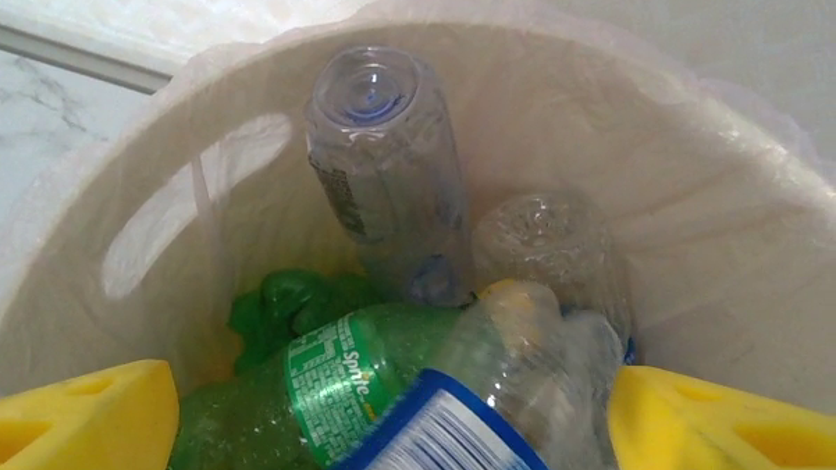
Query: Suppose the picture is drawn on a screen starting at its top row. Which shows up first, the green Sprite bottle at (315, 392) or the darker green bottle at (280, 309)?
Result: the darker green bottle
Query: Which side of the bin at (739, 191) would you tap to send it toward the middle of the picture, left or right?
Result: right
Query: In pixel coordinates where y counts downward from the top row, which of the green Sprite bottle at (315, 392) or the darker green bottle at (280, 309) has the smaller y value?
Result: the darker green bottle
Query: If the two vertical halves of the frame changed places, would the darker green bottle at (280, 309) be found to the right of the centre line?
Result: yes
